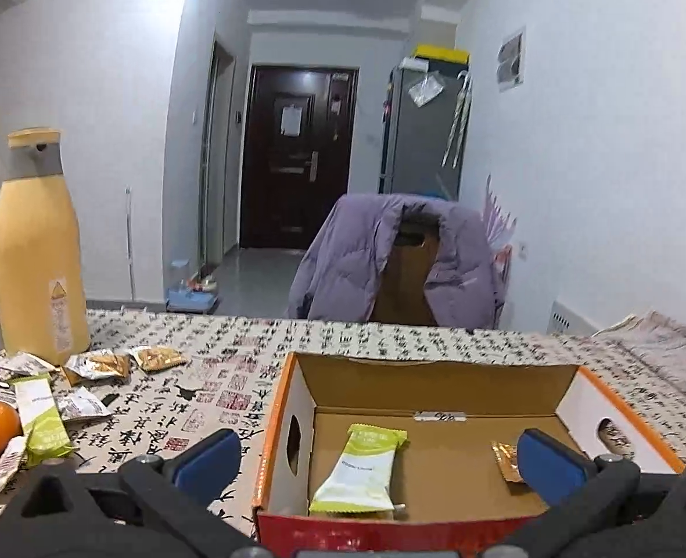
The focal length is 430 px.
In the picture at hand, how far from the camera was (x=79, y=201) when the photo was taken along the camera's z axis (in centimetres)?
248.6

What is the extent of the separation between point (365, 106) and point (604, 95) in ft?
11.652

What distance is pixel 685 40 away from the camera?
79.1 centimetres

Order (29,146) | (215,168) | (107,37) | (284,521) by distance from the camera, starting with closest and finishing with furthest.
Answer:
(284,521) → (29,146) → (107,37) → (215,168)

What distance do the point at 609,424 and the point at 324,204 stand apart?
4.546 m

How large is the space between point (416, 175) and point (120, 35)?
2.301 m

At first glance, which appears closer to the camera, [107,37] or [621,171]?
[621,171]

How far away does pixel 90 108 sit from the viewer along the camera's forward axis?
2.342 metres

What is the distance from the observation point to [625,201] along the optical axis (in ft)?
3.792

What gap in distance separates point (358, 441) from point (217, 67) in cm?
401.8

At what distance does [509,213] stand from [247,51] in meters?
3.518

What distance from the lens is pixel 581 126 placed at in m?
1.417

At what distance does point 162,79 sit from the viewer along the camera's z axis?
2.354 metres

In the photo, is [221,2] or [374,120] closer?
[221,2]

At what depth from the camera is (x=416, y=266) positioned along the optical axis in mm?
1249

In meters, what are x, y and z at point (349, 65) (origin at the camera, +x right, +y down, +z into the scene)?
(0.029, -2.345, 4.359)

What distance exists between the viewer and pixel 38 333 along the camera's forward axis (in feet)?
1.512

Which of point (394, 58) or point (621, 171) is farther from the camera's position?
point (394, 58)

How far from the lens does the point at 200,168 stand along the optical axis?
10.939 ft

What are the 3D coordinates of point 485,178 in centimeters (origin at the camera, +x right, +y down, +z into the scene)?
(85.1, -62.5, 250.3)

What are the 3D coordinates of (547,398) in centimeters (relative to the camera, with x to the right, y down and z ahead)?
(23.2, 13.3, 44.2)

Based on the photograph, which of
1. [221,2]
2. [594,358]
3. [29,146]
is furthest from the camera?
[221,2]

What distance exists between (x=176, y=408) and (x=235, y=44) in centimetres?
417.7
